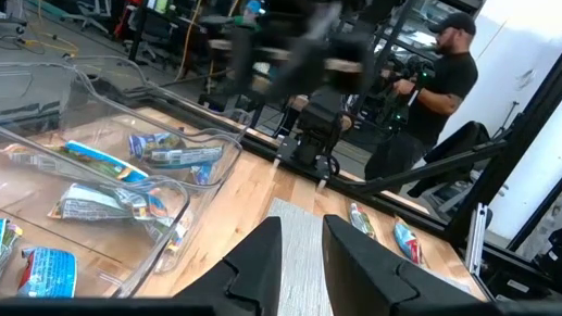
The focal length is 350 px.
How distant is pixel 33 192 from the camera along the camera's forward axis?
353 millimetres

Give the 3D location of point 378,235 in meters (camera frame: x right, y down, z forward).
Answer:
(0.178, 0.141, 0.639)

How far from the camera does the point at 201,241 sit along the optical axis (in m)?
0.401

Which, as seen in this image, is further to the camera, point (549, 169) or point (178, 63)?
point (178, 63)

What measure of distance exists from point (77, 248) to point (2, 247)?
0.068m

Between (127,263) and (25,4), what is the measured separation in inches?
206.25

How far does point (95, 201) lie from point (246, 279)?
1.100ft

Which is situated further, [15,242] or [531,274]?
[531,274]

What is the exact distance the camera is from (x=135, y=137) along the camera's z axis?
1.672 ft

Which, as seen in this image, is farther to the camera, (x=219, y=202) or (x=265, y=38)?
(x=219, y=202)

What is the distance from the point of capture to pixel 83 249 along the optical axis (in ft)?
1.023

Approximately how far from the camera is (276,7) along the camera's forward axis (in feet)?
1.174

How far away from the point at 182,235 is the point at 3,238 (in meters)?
0.168

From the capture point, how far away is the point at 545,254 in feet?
2.607

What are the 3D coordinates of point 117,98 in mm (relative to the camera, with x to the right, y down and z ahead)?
(-313, -114, 671)

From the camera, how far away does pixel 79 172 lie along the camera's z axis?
362 mm

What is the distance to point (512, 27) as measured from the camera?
10.456 feet

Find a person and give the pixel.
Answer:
[444, 81]
